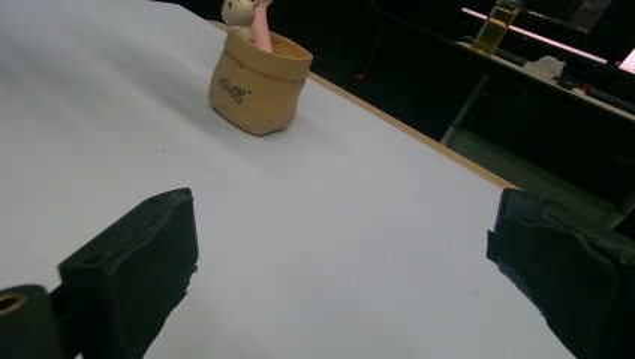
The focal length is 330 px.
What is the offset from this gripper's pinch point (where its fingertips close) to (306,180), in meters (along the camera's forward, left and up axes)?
(0.156, 0.017, 0.006)

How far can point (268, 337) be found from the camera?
0.495ft

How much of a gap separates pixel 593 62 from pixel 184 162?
1.623m

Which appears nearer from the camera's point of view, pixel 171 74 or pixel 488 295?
pixel 488 295

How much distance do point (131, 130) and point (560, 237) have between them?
0.265 meters

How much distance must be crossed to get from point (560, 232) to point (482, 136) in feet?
5.610

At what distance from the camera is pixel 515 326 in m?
0.208

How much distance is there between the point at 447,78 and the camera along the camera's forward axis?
1.540m

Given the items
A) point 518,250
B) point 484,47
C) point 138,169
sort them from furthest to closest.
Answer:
1. point 484,47
2. point 138,169
3. point 518,250

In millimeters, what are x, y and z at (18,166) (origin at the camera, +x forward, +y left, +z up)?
(184, 169, 7)

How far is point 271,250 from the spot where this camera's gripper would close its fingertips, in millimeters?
96

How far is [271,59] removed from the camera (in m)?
0.261

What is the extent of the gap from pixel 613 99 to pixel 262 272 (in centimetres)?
154.9

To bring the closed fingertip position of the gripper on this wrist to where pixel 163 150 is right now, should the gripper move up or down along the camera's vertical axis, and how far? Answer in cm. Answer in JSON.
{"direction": "up", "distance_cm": 2.8}

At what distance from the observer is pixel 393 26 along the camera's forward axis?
3.664 feet

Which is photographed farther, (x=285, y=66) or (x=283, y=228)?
(x=285, y=66)

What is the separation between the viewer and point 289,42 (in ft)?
1.022

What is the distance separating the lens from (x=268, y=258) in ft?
0.620

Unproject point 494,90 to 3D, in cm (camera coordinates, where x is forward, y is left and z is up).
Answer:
(148.3, -81.7, 40.8)

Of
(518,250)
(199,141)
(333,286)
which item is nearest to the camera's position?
(518,250)

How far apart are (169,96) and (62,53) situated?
0.364 ft

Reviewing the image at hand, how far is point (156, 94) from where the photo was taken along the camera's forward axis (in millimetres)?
302

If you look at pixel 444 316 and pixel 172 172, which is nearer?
pixel 444 316

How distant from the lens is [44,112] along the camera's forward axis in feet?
0.750

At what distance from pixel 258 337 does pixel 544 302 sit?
4.67 inches

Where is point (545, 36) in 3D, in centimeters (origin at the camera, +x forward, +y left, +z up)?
(130.8, -92.8, 57.9)

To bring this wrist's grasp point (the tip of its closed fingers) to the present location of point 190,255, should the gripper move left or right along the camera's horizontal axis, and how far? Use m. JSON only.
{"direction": "left", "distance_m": 0.041}
